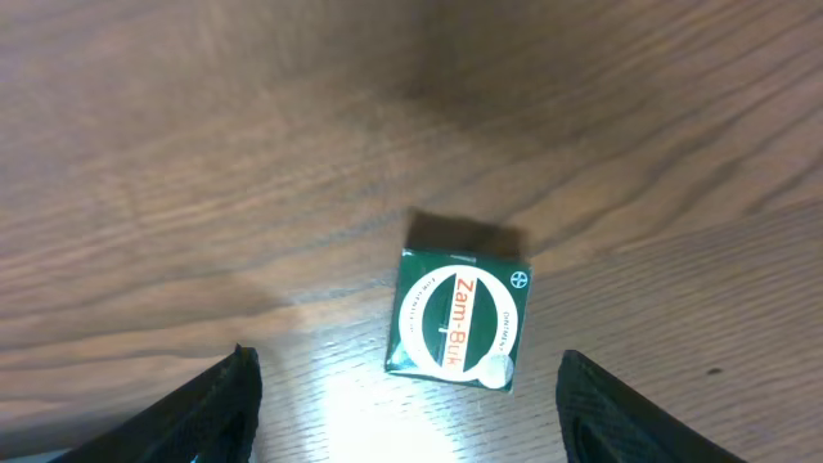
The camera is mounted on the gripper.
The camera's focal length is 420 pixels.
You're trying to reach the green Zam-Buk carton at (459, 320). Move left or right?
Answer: right
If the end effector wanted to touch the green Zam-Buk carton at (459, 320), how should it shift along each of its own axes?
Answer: right by 2.4 centimetres / down by 5.1 centimetres / forward by 9.2 centimetres
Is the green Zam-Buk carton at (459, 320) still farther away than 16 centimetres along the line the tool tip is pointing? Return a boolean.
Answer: false
